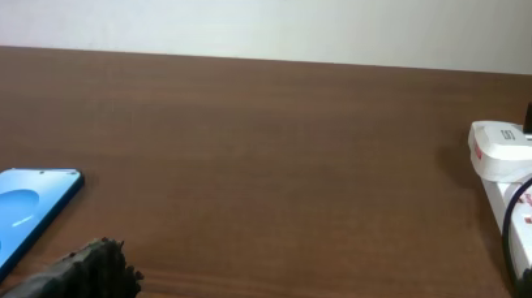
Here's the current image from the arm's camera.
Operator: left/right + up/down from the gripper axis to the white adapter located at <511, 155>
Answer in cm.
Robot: To line the gripper up with the white adapter located at <511, 155> in its own frame, it should move 14.6 centimetres right and 10.6 centimetres down.
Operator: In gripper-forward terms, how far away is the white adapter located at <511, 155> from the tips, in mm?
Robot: The along-axis distance from the fingertips to the white adapter located at <511, 155> works out to 227 millimetres.
